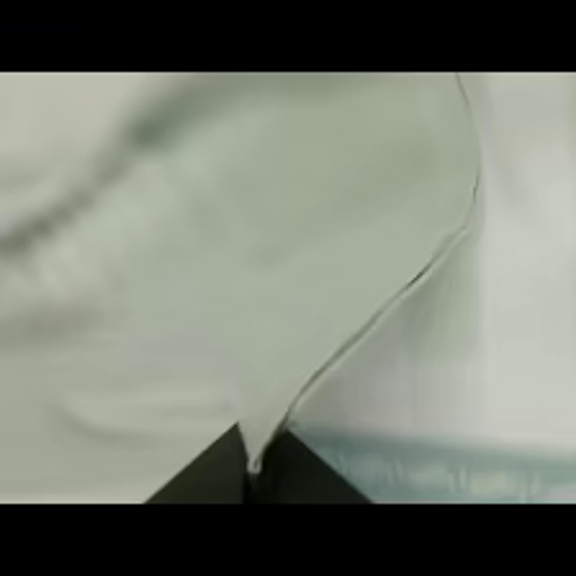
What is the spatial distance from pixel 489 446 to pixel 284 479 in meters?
0.191

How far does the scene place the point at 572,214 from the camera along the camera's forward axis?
25.9 centimetres

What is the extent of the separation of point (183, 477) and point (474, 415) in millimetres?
201

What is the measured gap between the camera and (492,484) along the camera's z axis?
0.298 meters

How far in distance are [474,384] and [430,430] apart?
33mm

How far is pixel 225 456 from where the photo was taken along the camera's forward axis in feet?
0.519

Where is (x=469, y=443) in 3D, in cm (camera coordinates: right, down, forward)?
(11.2, 6.3, 30.2)

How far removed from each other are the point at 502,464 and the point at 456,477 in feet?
0.078

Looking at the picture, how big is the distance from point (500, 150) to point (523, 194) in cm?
2.2

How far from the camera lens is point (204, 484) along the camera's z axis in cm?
14.0

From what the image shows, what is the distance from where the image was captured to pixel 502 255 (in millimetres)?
278

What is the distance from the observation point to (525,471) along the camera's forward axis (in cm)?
29.1

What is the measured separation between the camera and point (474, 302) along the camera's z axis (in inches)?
11.39

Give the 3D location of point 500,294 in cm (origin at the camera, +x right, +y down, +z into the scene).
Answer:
(12.0, -1.2, 28.3)

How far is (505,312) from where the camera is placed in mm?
285

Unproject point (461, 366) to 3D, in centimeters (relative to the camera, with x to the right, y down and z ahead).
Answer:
(10.7, 2.4, 29.9)

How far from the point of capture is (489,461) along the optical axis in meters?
0.298

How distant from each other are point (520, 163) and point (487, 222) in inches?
1.14
